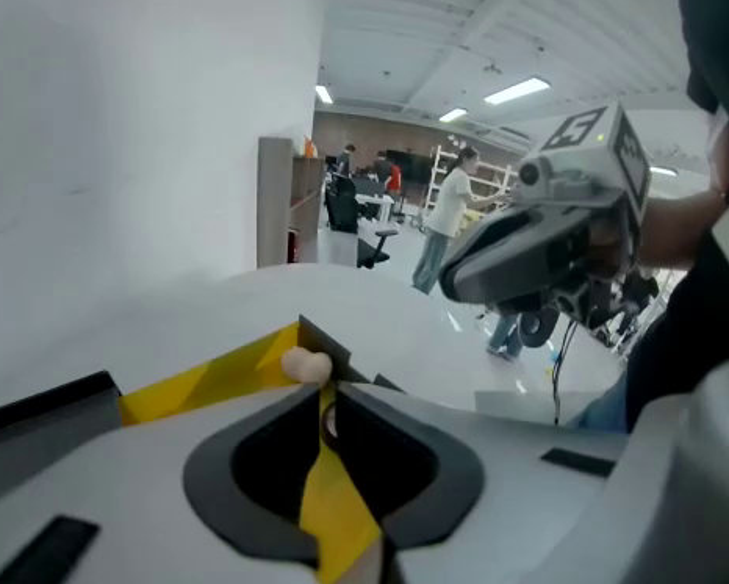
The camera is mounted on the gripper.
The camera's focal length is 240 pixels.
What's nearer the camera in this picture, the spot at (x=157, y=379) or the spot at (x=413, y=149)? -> the spot at (x=157, y=379)
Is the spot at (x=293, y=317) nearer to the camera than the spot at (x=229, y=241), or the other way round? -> the spot at (x=293, y=317)
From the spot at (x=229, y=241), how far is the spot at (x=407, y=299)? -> 0.591 meters
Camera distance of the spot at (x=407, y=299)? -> 0.473 meters
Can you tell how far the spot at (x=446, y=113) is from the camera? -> 3.954 meters
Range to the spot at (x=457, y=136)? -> 4.171 meters
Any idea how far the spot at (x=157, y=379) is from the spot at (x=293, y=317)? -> 0.205 meters
